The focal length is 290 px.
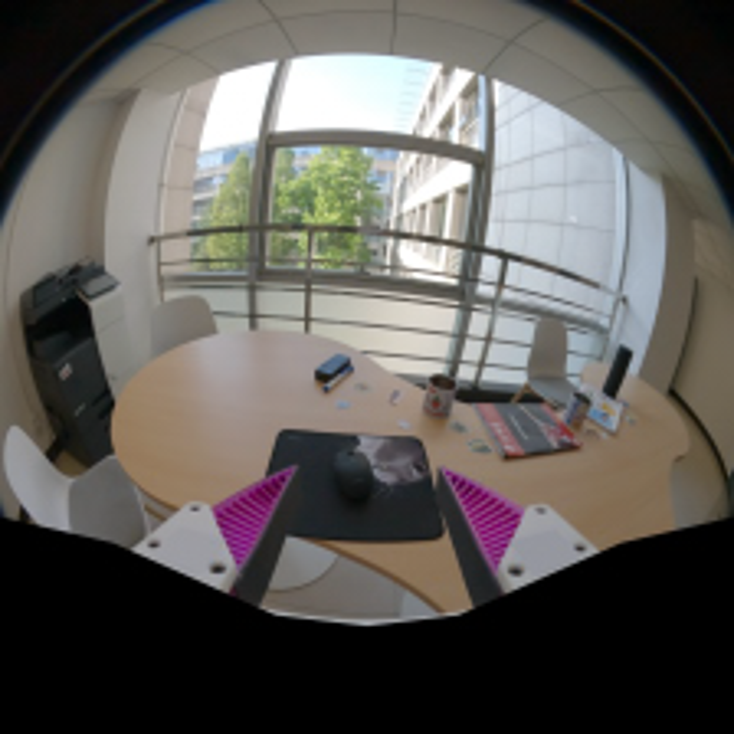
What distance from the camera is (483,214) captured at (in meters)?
1.619

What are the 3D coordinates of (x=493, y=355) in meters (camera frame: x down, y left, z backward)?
(-0.080, -0.958, -2.045)

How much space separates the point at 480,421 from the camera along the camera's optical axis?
0.669 metres

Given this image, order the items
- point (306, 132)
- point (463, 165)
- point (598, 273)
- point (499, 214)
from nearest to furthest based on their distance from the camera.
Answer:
point (306, 132), point (463, 165), point (499, 214), point (598, 273)

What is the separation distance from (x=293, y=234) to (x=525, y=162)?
1.859 meters

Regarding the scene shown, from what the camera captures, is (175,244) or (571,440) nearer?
(571,440)

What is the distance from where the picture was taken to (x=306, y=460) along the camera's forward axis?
50.8 cm

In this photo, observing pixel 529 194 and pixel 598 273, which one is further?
pixel 598 273

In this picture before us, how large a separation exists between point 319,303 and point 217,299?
2.698 ft

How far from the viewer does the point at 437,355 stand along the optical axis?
6.878 ft

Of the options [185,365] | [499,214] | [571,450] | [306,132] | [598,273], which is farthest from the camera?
[598,273]

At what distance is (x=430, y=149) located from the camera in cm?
147.1

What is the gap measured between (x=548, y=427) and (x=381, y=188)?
1.710 meters

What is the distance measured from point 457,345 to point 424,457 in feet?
5.324

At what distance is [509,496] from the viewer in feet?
1.500

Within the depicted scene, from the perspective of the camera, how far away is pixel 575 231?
1.719m

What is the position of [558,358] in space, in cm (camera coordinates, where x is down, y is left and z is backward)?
(-4.7, -124.6, -156.8)

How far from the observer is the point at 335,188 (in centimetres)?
163.6

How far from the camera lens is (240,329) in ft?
6.757

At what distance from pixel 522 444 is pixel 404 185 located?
173.3 centimetres

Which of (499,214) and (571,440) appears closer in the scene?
(571,440)

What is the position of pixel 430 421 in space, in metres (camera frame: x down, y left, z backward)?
(0.130, -0.149, -0.658)

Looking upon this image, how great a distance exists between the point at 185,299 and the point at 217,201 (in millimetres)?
999
